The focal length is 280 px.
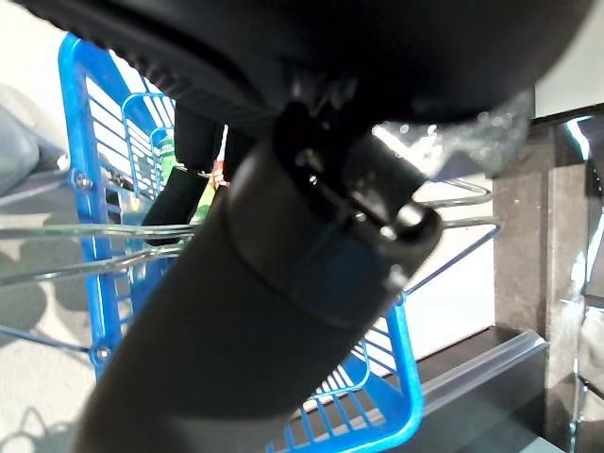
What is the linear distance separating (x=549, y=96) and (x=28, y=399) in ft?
3.578

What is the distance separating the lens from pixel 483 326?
825 mm

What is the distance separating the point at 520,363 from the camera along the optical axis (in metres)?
0.674

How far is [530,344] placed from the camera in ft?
2.307

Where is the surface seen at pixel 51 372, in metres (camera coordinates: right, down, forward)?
(-0.402, 0.211, 0.450)

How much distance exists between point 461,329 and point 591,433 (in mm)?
474

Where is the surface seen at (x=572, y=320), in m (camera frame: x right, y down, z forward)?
(0.714, 0.213, 0.744)

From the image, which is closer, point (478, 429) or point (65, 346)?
point (65, 346)

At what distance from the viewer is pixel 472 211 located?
76.1cm

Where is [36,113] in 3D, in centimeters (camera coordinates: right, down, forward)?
(-38.8, -18.4, 40.8)

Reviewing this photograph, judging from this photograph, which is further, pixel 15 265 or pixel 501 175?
pixel 501 175

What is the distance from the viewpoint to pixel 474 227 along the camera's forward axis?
30.12 inches

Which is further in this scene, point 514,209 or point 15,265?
point 514,209

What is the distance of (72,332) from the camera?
455mm

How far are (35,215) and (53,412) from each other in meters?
0.320

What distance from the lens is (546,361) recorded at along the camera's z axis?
71.9cm

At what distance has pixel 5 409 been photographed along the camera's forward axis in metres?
0.430

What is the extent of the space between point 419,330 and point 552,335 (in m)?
0.336

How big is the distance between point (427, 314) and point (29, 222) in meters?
0.824

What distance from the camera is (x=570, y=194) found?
67.6 centimetres

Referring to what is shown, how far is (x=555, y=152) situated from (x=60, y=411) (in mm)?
1094
